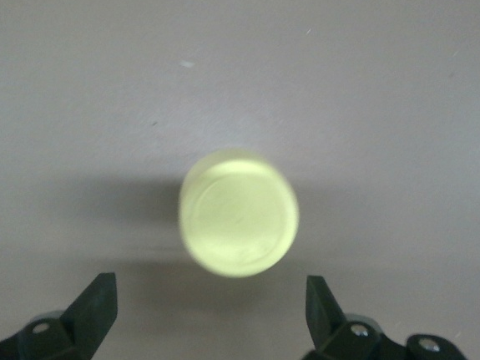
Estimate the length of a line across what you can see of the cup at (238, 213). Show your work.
True span ≈ 5.8 cm
Edges: (178, 213), (299, 213)
Apparent span = 299 − 178 = 121 px
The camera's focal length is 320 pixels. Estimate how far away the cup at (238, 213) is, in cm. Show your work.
Distance from the camera = focal length × true span ÷ apparent span = 320 × 5.8 ÷ 121 = 15.3 cm
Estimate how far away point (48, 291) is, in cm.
22.8
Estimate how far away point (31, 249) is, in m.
0.227
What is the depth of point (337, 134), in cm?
24.0
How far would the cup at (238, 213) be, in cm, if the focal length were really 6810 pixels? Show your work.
Distance from the camera = focal length × true span ÷ apparent span = 6810 × 5.8 ÷ 121 = 326.4 cm
